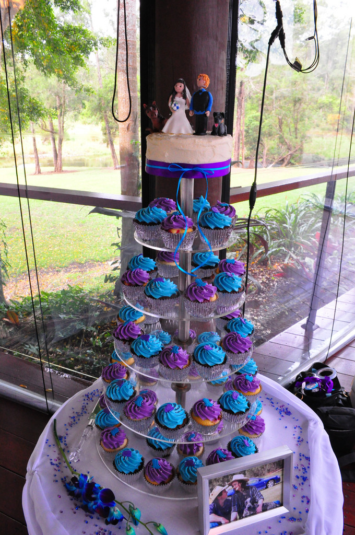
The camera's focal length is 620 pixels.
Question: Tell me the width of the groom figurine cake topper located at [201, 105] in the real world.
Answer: Approximately 0.04 meters.

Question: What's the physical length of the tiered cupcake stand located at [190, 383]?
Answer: Approximately 0.74 meters.

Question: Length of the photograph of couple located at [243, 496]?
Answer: Approximately 0.15 meters.

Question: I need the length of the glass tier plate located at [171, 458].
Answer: Approximately 0.35 meters.

